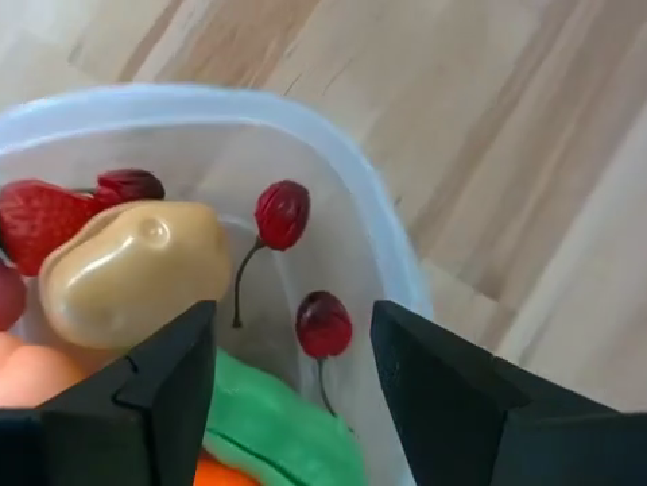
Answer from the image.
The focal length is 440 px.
viewer distance to the strawberry at 42,213 (inches) = 5.1
the strawberry at 42,213 width, estimated (inches) = 1.0
